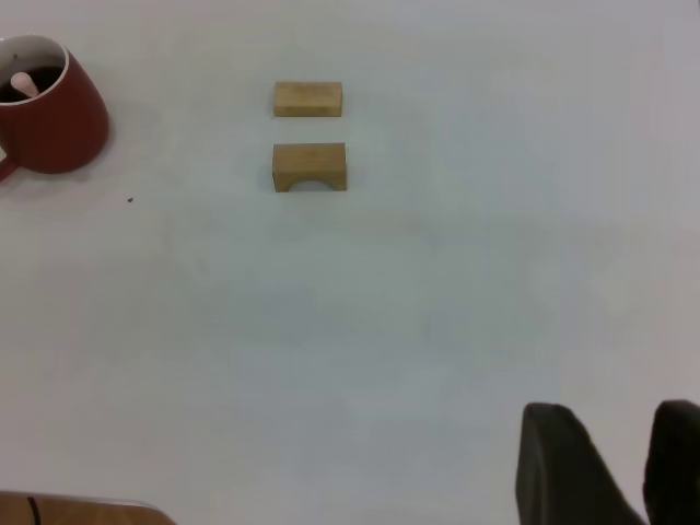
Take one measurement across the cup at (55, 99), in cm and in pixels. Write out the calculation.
True size ≈ 11.1 cm
Edge pixels: (55, 42), (55, 173)
Size in the image = 173 - 42 = 131 px
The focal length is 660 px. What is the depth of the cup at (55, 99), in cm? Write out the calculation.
Depth = focal length × true size / size in the image = 660 × 11.1 / 131 = 55.9 cm
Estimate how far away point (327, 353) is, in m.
0.516
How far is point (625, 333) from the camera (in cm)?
52.3
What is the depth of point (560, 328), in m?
0.525
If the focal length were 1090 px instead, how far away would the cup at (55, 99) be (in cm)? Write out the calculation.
Depth = focal length × true size / size in the image = 1090 × 11.1 / 131 = 92.4 cm
